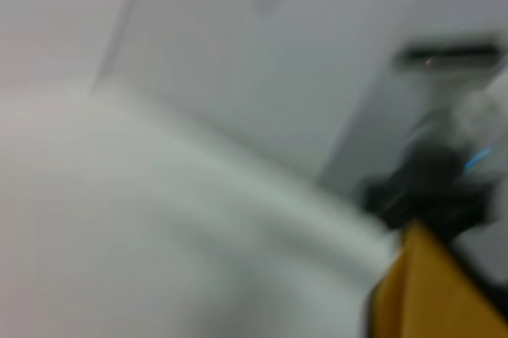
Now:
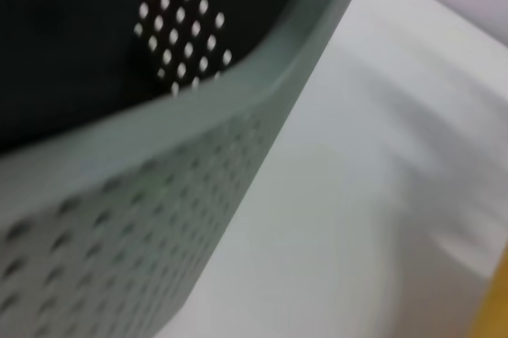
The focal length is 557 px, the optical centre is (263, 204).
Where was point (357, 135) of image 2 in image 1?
[98, 200]
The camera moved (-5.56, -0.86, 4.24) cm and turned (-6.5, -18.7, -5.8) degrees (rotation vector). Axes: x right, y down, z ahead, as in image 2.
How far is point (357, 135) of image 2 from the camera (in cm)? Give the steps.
In image 1: (98, 200)
Lens distortion: small
With the camera's turn undone = (98, 200) rotated by (6.5, 18.7, 5.8) degrees = (288, 130)
Disparity in x = 288 − 357 = -69 px
Pixels from centre = 288 − 263 = 25 px
Depth = (focal length × move right − pixels from centre × move ahead) ÷ disparity = (557 × (-5.56) − 25 × 4.24) ÷ (-69) = (-3096.92 − 106) ÷ (-69) = -3202.92 ÷ (-69) = 46.4 cm
